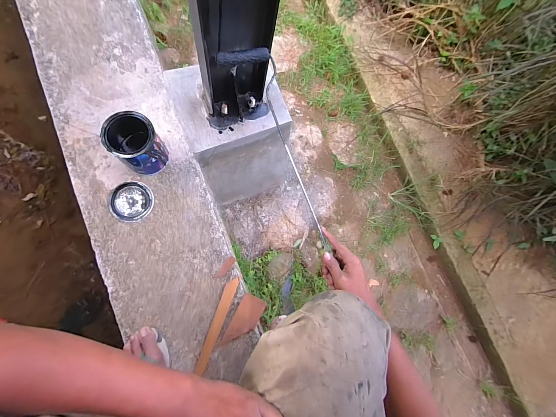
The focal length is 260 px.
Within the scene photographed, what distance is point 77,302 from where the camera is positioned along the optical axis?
1.237 metres

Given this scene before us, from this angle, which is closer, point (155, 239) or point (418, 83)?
point (155, 239)

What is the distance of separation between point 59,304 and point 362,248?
1.536 m

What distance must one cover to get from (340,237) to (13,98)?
188.1 centimetres

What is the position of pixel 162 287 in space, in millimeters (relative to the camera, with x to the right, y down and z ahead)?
(-282, 194, 633)

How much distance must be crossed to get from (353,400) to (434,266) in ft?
5.065

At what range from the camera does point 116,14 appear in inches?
29.37

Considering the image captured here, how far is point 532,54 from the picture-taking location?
1312 millimetres

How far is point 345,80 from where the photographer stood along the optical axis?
160.3 cm

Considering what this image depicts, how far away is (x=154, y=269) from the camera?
0.637m

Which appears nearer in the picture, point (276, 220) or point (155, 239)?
point (155, 239)

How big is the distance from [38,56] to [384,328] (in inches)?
40.32

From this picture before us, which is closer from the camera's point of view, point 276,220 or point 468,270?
point 276,220

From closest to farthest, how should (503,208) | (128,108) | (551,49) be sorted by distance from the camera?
(128,108), (551,49), (503,208)

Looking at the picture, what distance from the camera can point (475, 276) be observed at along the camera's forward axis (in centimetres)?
155.1

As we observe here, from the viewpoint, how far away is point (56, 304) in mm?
1232

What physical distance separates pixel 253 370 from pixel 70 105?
0.782m

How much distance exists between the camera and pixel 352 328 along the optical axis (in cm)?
30.2

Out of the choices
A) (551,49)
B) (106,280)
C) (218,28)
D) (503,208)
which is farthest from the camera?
(503,208)

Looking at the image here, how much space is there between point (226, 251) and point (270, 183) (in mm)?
677

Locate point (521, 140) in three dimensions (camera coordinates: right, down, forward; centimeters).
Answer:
(124.9, -34.7, 132.1)

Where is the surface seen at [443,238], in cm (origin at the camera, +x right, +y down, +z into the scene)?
(99.1, 18.2, 153.9)

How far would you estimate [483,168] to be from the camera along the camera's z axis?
1.518 m
